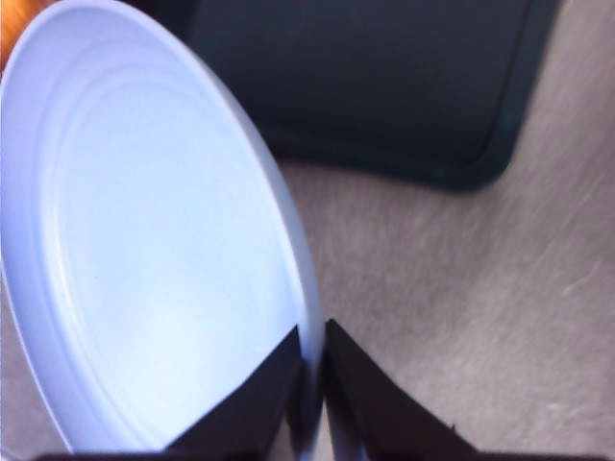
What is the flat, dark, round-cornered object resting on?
It is resting on a grey-brown surface.

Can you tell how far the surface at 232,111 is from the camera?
The surface at 232,111 is at a depth of 3.6 inches.

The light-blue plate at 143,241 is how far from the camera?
In this image, the depth of the light-blue plate at 143,241 is roughly 6.8 inches.

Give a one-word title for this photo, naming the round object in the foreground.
Plate

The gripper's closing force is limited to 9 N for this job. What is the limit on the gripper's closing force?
9 N

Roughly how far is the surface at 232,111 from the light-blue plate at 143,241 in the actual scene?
A straight line from the surface at 232,111 to the light-blue plate at 143,241 would be 4.0 inches long.

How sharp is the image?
Soft and somewhat blurry

